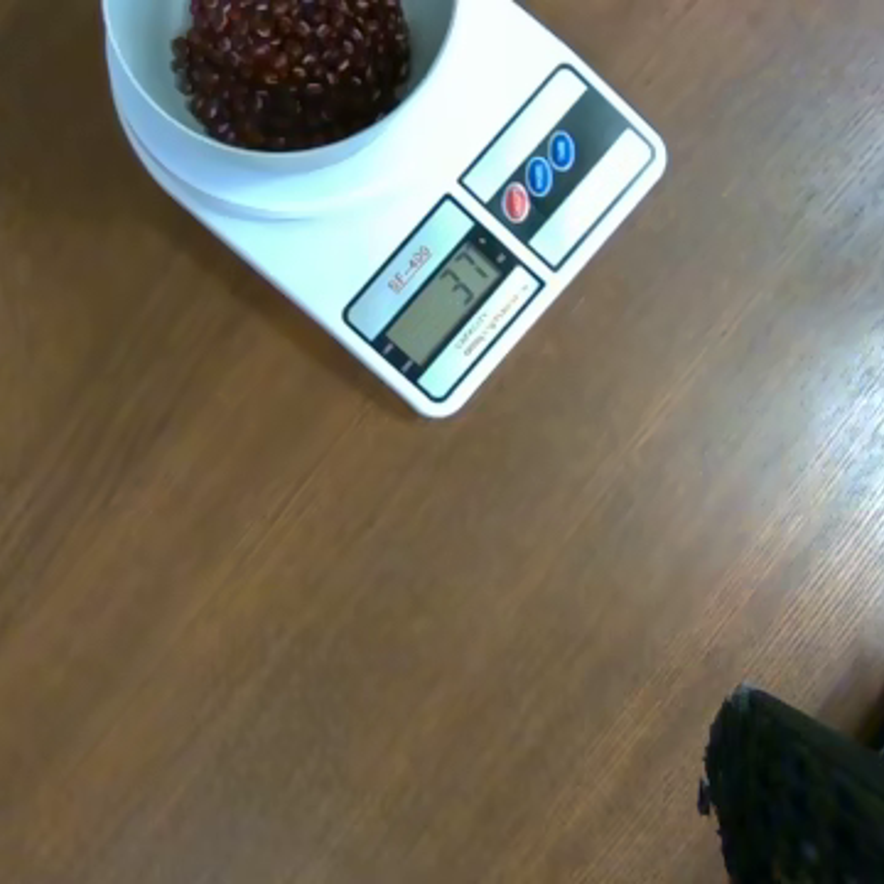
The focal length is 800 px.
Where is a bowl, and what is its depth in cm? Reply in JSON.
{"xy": [178, 131], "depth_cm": 27.5}
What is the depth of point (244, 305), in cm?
34.8
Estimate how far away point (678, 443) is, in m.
0.34
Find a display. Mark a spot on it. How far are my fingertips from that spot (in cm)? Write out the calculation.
Where the fingertips would meet: at (342, 725), depth ≈ 9.5 cm
Display: at (460, 283), depth ≈ 32.9 cm
Forward = object depth - fingertip depth = 32.9 - 9.5 = 23.4 cm
Right of the fingertips ≈ 4.6 cm
Down from the fingertips ≈ -9.9 cm
Straight-line distance = √(forward² + right² + down²) = √(23.4² + 4.6² + (-9.9)²) = 25.8 cm
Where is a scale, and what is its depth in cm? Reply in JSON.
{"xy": [428, 241], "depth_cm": 32.7}
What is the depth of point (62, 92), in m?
0.35
